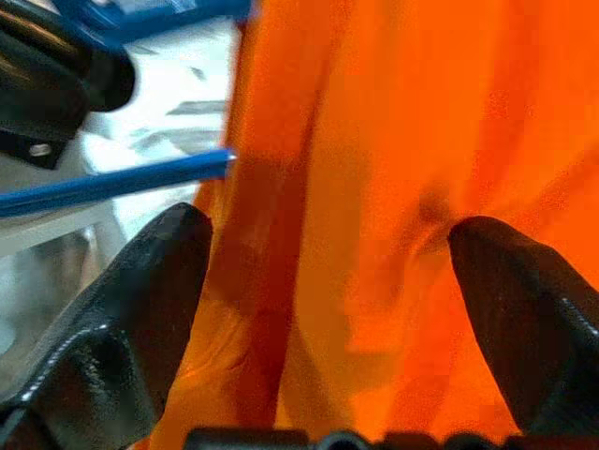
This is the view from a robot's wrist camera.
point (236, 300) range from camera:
110 millimetres
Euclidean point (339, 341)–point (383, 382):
18 millimetres
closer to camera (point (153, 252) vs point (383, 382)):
point (153, 252)
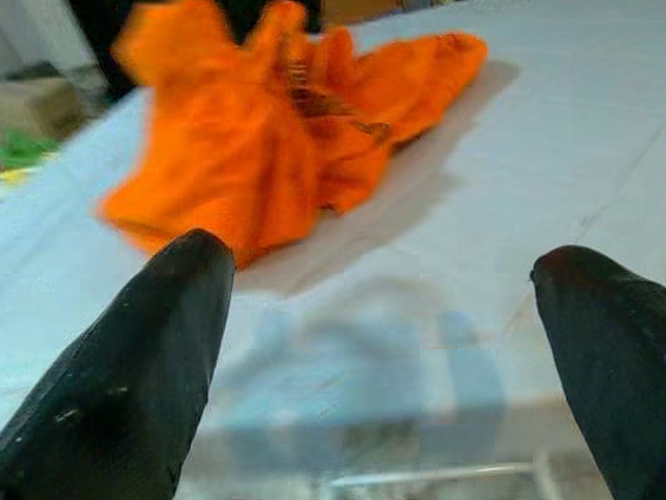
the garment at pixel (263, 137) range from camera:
239 millimetres
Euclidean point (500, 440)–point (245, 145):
171 millimetres
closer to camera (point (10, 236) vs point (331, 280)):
point (331, 280)
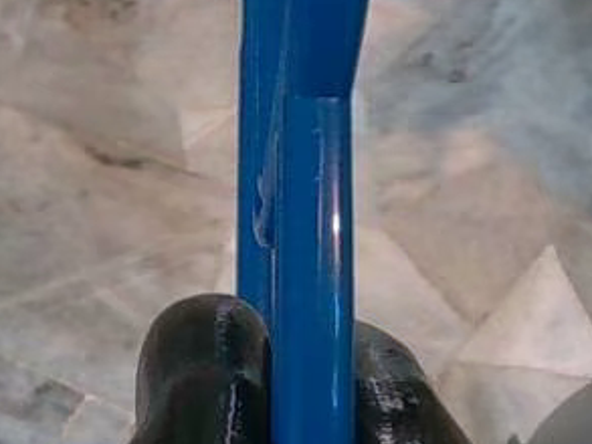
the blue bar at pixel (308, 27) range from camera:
74 millimetres
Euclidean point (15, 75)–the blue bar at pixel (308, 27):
1091 millimetres
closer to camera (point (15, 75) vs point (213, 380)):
point (213, 380)
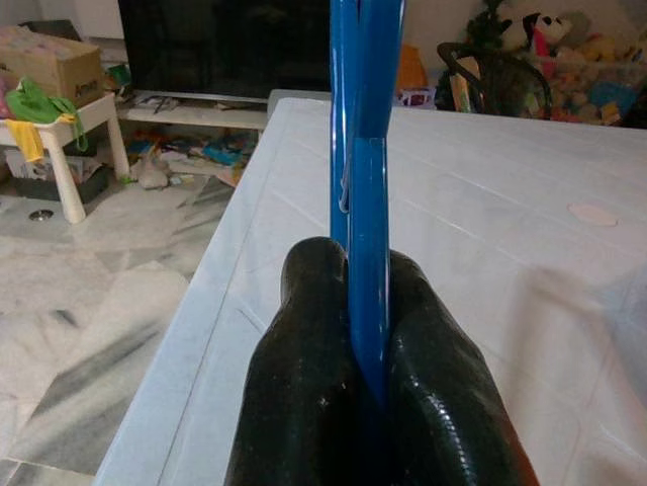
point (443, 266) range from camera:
337 millimetres
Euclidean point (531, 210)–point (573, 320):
182 millimetres
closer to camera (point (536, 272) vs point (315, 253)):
point (315, 253)
